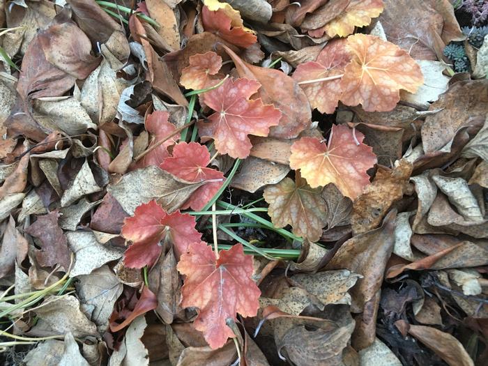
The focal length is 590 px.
width check, the orange heuchera leaf at x=218, y=289 vs 10 centimetres: is it wider
Answer:
No
Give an estimate of the overall length of the dry brown leaf at x=380, y=197. Report lengths in centimeters.
Answer:
6.8 centimetres
length the leaf stem at x=321, y=79 please
Report lengths in centimeters.
Answer:
3.8 centimetres
